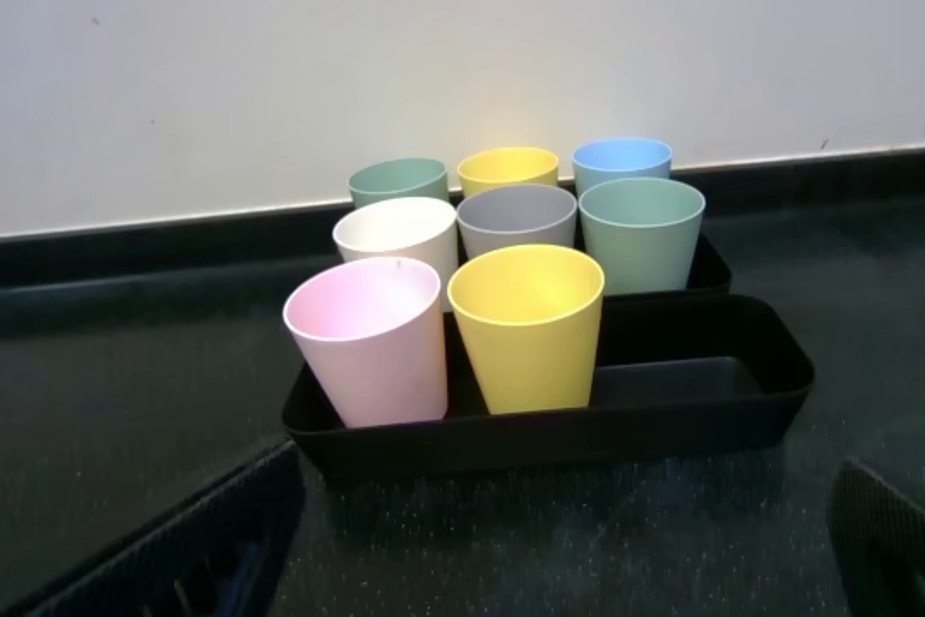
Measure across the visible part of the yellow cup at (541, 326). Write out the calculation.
Real size: about 6.4 cm
Opposite edges: (461, 333), (598, 322)
Apparent size = sqrt((598 - 461)^2 + (333 - 322)^2) = 137 px
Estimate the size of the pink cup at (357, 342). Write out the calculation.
Real size: about 6.7 cm
Opposite edges: (300, 349), (443, 334)
Apparent size = sqrt((443 - 300)^2 + (349 - 334)^2) = 144 px
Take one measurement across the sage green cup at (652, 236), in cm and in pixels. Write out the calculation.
Real size: about 6.7 cm
Opposite edges: (584, 236), (698, 236)
Apparent size = 698 - 584 = 114 px
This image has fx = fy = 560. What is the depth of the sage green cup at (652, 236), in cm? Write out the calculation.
Distance = focal length * real size / apparent size = 560 * 6.7 / 114 = 32.9 cm
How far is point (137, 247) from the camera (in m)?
0.477
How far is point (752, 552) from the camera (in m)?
0.236
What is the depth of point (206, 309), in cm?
43.8
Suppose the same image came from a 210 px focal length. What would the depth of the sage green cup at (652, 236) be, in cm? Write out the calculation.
Distance = focal length * real size / apparent size = 210 * 6.7 / 114 = 12.3 cm
